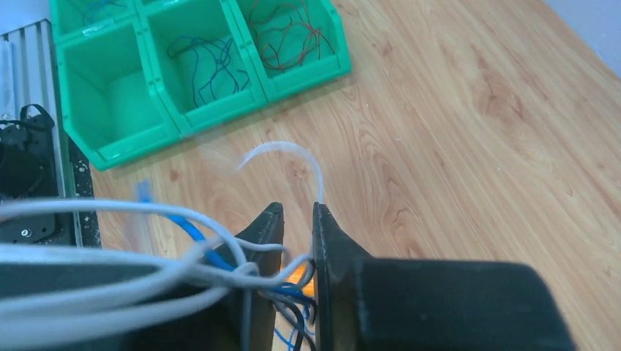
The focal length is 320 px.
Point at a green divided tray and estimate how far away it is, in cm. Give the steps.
Location: (151, 89)
Endpoints: (60, 87), (349, 57)
Span in pixels = √((349 − 60)² + (87 − 57)²) = 291 px
True span ≈ 37.4 cm
Depth = focal length × true span / span in pixels = 320 × 37.4 / 291 = 41.1 cm
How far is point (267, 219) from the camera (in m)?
0.12
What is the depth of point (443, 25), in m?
0.46
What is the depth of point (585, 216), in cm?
35.1
